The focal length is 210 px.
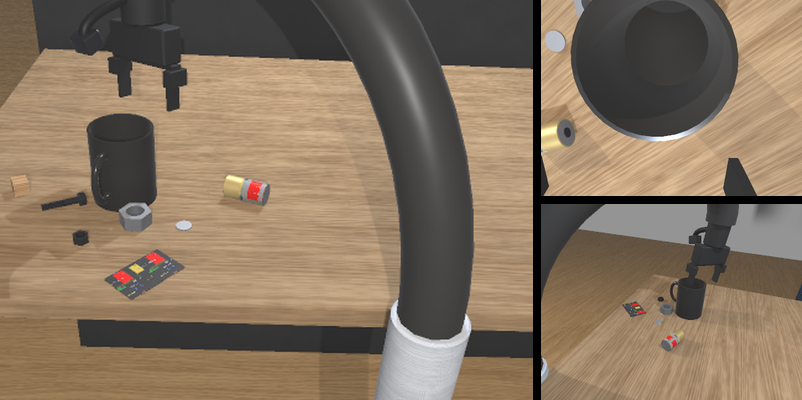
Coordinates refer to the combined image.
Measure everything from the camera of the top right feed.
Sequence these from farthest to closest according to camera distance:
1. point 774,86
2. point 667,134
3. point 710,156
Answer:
point 710,156 > point 774,86 > point 667,134

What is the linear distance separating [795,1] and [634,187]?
0.897 feet

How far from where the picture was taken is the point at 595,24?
0.124 meters

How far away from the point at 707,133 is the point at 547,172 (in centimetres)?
21.6

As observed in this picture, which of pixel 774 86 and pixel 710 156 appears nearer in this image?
pixel 774 86

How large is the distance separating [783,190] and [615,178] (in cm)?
20.9

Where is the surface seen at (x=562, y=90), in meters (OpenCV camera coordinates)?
(-0.125, -0.008, 0.239)

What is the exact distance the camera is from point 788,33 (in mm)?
208

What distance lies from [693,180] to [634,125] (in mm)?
168

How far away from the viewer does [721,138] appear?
0.250 metres

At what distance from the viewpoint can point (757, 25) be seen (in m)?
0.207

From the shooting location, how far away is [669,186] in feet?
0.909

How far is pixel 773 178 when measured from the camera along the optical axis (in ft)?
0.872

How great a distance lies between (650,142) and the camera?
0.841 feet

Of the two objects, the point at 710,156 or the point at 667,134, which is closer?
the point at 667,134

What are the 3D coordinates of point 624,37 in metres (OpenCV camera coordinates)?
(-0.047, -0.060, 0.210)

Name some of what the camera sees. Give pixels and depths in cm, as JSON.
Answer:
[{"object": "battery", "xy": [542, 138], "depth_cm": 22.4}, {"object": "coin", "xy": [555, 40], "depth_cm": 21.7}, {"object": "mug", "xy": [654, 57], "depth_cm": 21.7}]

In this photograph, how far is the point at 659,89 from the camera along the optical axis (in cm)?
21.4
